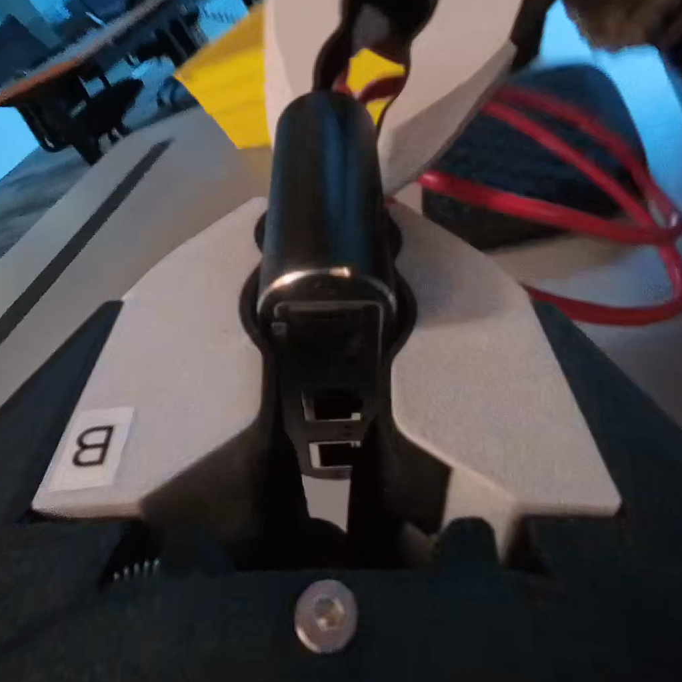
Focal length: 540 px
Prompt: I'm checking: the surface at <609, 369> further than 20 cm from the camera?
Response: Nope.

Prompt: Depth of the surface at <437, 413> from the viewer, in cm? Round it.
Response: The depth is 8 cm.

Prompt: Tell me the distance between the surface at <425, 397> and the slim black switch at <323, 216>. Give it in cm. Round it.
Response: Roughly 3 cm.

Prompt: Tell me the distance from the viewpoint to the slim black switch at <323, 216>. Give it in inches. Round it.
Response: The depth is 3 in.

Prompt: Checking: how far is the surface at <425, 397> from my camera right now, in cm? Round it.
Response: About 8 cm.

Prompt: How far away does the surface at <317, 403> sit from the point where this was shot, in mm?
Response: The depth is 101 mm.

